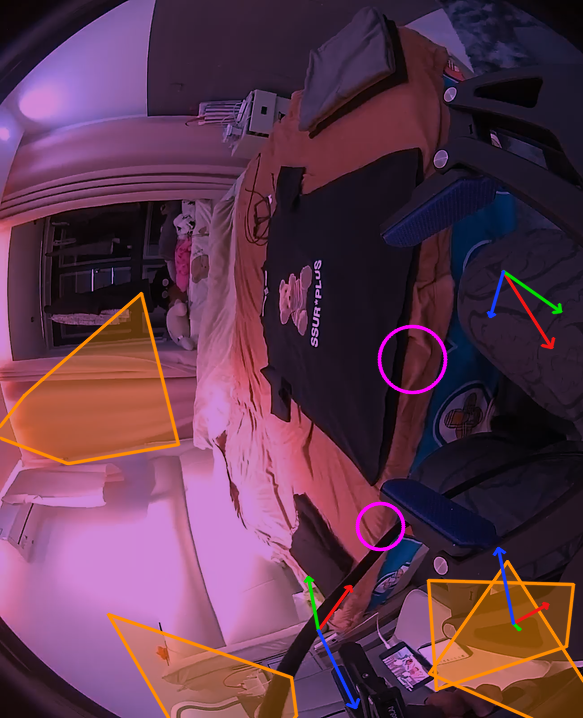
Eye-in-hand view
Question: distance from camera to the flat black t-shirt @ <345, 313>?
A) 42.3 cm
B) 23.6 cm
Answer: A)

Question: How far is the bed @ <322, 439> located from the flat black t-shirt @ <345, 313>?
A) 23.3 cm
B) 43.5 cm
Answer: A)

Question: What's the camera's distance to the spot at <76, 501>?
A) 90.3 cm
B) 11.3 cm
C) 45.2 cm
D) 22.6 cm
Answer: A)

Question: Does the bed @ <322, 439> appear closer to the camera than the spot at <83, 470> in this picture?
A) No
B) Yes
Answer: B)

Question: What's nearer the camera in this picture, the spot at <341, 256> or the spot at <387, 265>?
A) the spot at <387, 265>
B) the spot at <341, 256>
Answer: A)

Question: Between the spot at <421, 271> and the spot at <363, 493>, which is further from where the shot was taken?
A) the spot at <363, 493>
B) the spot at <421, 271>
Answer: A)

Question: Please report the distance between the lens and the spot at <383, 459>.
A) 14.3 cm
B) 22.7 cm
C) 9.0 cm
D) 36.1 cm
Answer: D)

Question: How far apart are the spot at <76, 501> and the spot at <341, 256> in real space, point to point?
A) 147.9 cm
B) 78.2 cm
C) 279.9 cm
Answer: A)

